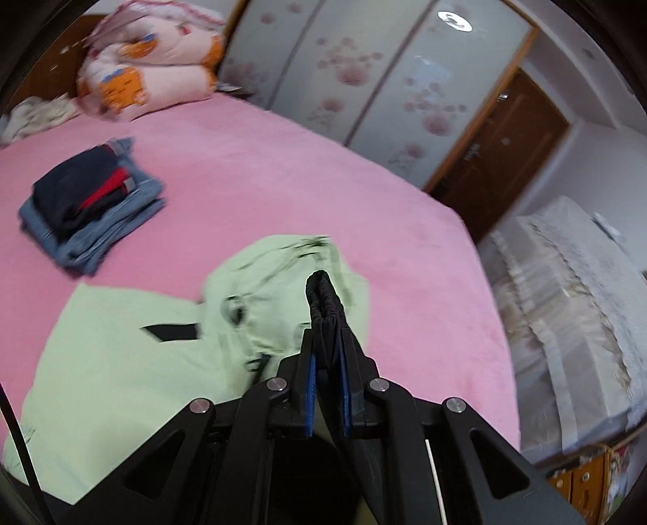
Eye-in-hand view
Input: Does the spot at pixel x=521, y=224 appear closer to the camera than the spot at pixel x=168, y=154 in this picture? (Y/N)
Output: N
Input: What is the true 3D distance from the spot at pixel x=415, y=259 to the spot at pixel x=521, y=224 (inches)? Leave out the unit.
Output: 51.3
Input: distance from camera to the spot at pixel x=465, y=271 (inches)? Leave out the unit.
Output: 30.9
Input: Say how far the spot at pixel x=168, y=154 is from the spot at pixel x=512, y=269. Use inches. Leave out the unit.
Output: 68.8
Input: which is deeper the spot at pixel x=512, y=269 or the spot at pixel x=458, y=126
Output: spot at pixel x=458, y=126
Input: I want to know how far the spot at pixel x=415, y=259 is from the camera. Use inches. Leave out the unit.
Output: 26.8
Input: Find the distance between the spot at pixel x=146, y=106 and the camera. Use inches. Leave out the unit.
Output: 23.1
